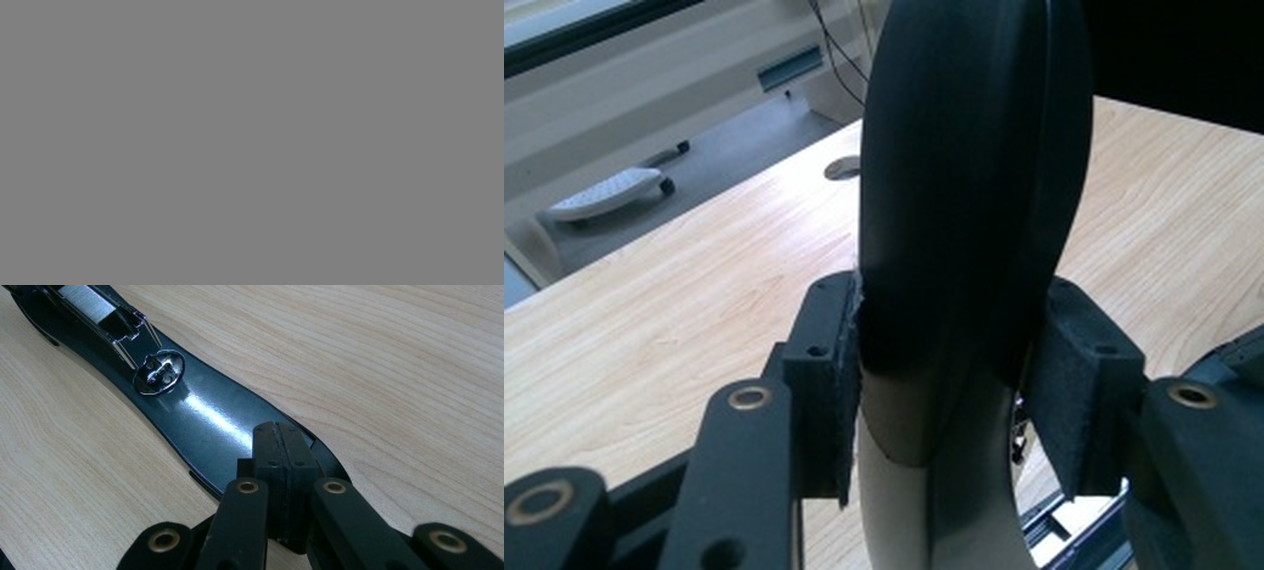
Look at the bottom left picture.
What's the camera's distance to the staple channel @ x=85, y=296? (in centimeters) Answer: It's 12.7 cm away.
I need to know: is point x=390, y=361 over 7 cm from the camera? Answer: yes
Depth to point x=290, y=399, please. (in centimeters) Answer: About 14.2 cm from the camera.
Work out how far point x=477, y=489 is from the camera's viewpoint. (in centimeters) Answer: About 11.6 cm from the camera.
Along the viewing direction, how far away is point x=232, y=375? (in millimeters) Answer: 151 mm.
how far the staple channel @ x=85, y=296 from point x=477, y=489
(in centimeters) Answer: Best guess: 20.2 cm.
